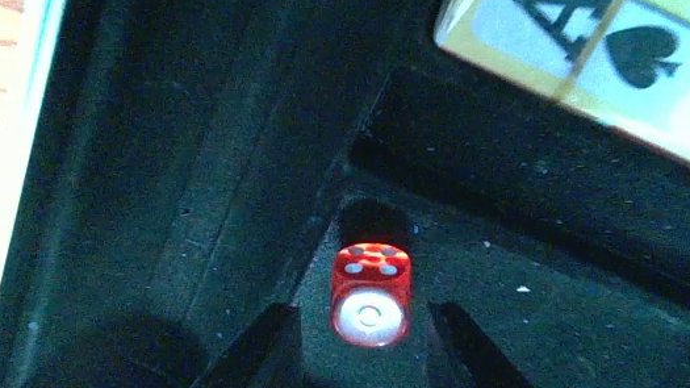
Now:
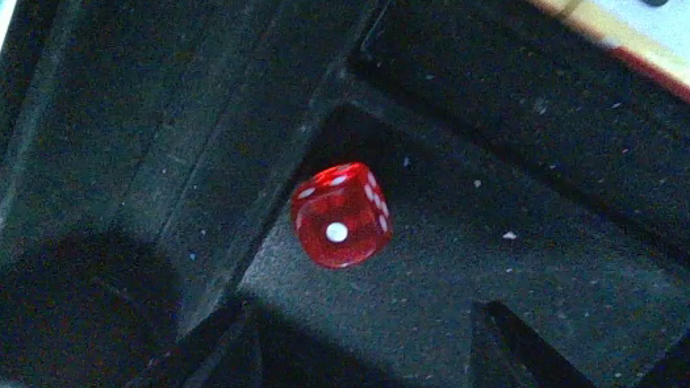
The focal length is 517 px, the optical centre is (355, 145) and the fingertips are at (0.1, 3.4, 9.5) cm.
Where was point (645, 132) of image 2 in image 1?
[648, 184]
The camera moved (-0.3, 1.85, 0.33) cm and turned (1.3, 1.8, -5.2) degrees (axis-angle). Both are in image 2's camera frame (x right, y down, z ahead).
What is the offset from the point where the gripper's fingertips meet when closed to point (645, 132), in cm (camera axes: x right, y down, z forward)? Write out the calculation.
In image 1: (648, 184)
Lens distortion: small
With the camera's turn undone = (648, 184) rotated by (-1.3, -1.8, 5.2) degrees = (622, 220)
Disparity in y = 220 - 132 = 88 px
Pixels from centre = 220 - 145 = 75 px
Depth = (focal length * move down - pixels from centre * move ahead) / disparity = (517 * 1.85 - 75 * 0.33) / 88 = (956.45 - 24.75) / 88 = 931.7 / 88 = 10.6 cm
Right of the camera = (x - centre x) * depth / focal length = (645 - 355) * 10.6 / 517 = 5.9 cm
Down from the camera = (y - centre y) * depth / focal length = (132 - 145) * 10.6 / 517 = -0.3 cm
From the fingertips = (right, down, depth) - fingertips = (5.9, -0.3, 10.6) - (0.1, 3.4, 9.5) = (5.8, -3.7, 1.1) cm
If I closed now, would that point be between the fingertips? no
